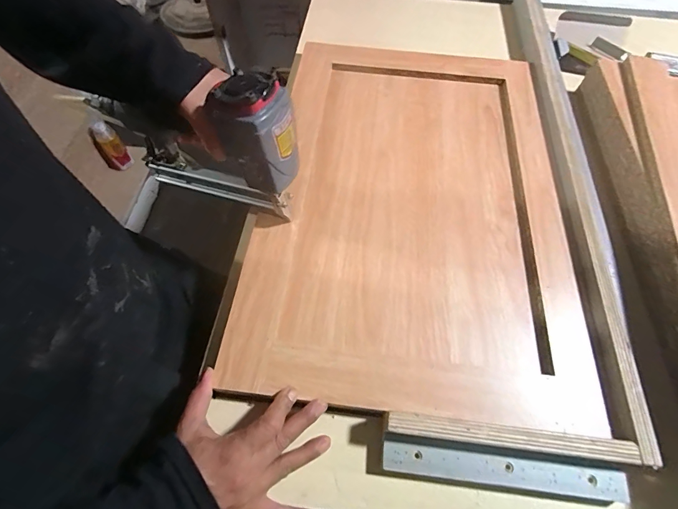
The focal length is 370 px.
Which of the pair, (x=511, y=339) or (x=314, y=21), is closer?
(x=511, y=339)

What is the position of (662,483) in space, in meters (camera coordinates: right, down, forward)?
(0.307, 0.216, 0.349)

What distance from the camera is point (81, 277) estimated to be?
0.239 metres

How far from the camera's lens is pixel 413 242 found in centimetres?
46.9

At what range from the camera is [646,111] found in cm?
50.8

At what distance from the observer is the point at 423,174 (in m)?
0.525

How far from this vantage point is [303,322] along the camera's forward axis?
413 mm

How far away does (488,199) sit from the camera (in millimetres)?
503

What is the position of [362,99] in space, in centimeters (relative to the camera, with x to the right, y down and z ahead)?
(3.8, -25.1, 59.5)

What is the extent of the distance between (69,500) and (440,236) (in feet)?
1.429

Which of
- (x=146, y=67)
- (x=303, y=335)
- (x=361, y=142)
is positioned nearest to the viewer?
(x=146, y=67)

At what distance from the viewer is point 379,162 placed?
533 millimetres

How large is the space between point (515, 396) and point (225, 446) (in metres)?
0.277

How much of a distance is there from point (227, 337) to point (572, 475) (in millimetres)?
354

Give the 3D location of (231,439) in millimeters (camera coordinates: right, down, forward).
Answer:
(-94, 161, 321)

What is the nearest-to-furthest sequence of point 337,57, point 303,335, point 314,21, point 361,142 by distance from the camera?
point 303,335 → point 361,142 → point 337,57 → point 314,21

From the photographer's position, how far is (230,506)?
0.309 meters

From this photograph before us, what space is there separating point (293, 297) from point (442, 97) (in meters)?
0.423

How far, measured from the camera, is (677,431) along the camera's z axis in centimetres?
37.8

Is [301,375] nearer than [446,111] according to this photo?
Yes

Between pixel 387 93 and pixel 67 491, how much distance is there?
62.2 centimetres

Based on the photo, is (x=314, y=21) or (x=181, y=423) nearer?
(x=181, y=423)

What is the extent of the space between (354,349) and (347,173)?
252mm
